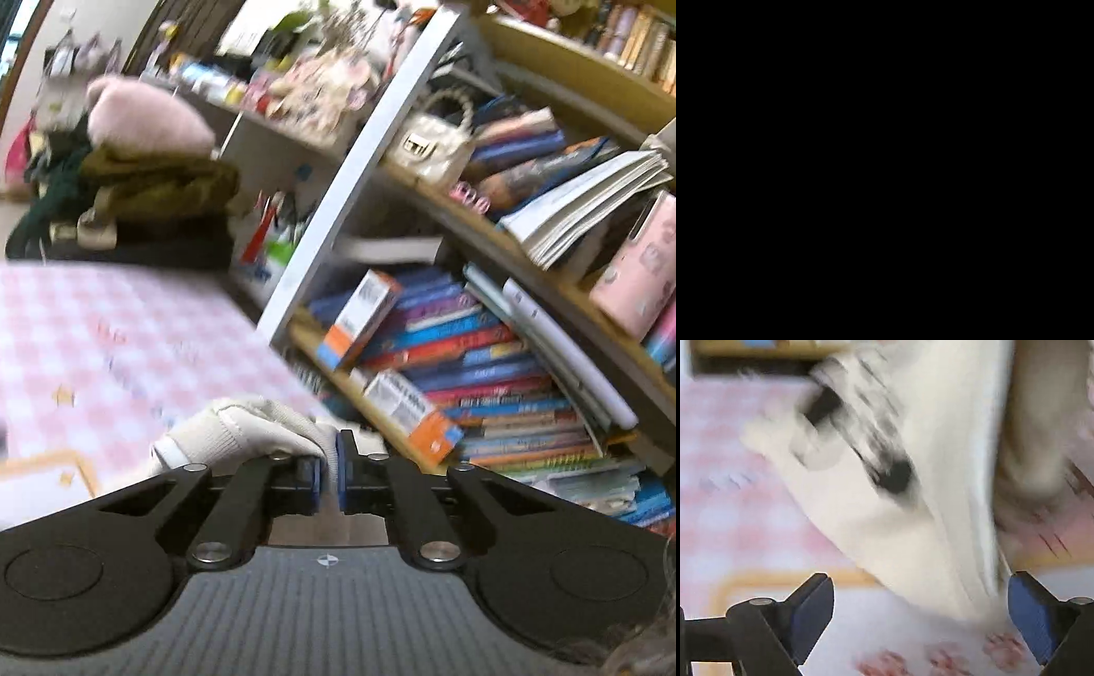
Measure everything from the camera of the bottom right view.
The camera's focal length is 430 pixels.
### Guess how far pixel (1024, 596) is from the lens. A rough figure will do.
12 centimetres

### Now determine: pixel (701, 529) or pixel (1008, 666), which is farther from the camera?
Pixel (701, 529)

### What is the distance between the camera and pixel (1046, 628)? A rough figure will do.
10 centimetres

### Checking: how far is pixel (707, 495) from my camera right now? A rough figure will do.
33 centimetres

